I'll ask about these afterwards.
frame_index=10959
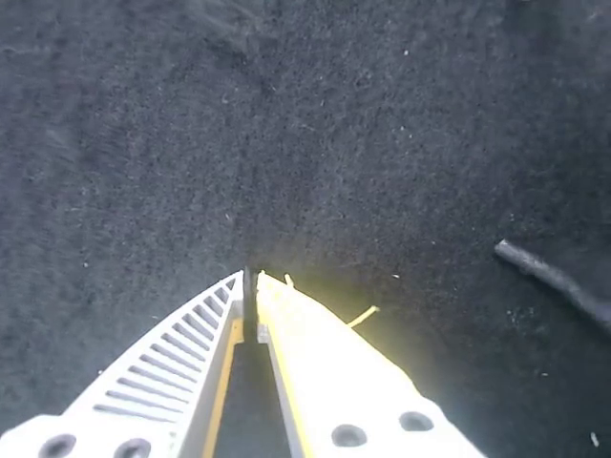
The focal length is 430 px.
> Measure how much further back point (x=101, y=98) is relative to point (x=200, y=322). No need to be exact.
3 centimetres.
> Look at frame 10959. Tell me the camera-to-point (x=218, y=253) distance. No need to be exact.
13 centimetres.
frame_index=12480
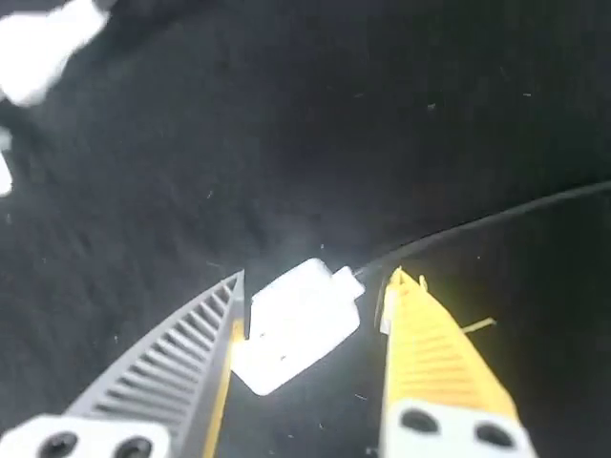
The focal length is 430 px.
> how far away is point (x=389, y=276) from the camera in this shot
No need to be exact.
17 centimetres.
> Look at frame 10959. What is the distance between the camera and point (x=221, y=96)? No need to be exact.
13 centimetres.
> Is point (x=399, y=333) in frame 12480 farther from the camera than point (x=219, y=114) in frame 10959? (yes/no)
No.
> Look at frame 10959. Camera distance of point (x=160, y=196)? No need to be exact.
13 centimetres.
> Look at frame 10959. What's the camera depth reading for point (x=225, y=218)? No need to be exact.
13 centimetres.
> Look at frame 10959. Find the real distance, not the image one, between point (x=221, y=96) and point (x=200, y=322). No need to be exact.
6 centimetres.
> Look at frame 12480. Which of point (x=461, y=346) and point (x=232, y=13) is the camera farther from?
Point (x=232, y=13).
